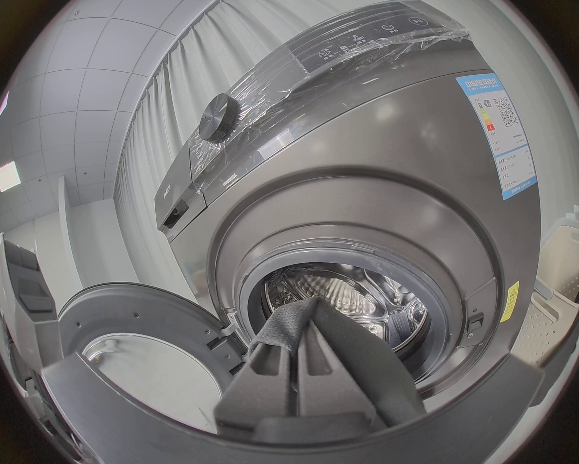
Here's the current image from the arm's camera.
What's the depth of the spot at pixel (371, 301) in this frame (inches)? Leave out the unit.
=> 17.9
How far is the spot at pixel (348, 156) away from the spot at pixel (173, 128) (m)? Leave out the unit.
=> 1.477
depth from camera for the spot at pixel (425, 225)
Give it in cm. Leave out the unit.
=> 11.2
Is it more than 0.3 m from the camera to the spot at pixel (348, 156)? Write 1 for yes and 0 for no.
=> 0
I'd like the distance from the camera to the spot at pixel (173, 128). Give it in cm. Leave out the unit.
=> 92.3
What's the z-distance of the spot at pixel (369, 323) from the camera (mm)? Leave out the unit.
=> 464
